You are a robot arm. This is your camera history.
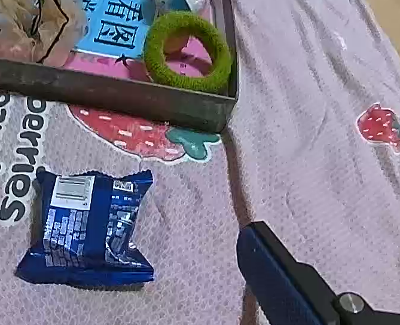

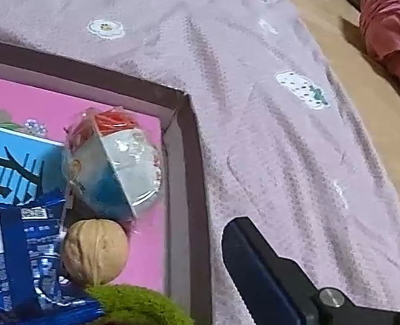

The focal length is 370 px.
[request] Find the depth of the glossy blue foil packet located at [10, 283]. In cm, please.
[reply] 13.0cm
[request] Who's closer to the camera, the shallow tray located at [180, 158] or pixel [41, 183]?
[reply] pixel [41, 183]
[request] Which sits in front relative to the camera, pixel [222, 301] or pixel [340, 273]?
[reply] pixel [222, 301]
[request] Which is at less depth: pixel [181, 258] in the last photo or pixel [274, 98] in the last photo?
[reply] pixel [181, 258] in the last photo
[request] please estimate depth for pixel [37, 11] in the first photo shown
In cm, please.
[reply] 27.1cm
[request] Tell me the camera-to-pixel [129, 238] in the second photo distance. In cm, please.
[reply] 20.4cm
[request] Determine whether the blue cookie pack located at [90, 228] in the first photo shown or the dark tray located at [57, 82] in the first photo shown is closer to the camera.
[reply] the blue cookie pack
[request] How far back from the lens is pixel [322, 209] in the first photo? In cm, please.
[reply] 26.1cm
